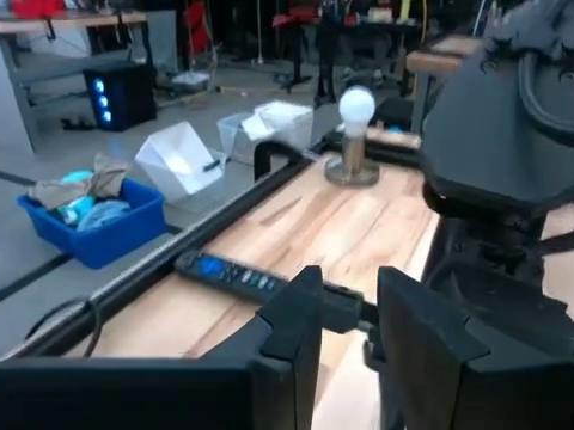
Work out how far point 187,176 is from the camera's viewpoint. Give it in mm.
approximately 2303 mm
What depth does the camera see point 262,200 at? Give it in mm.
approximately 643 mm
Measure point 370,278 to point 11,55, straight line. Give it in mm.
approximately 3470 mm
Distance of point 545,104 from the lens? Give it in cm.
approximately 14.2 cm
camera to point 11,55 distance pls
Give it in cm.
approximately 294.7 cm
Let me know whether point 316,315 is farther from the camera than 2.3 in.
yes
